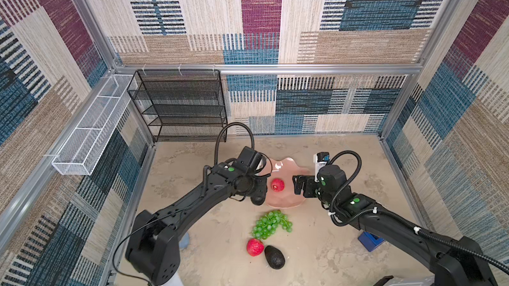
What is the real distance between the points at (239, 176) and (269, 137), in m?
0.671
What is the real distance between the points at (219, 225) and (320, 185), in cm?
43.7
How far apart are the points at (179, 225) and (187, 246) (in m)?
0.460
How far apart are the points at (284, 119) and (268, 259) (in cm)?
66.6
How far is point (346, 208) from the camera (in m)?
0.613
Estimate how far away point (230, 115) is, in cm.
117.7
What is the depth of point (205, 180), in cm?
55.8
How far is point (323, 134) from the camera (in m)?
1.282
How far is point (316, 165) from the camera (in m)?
0.761
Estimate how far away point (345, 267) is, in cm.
83.5
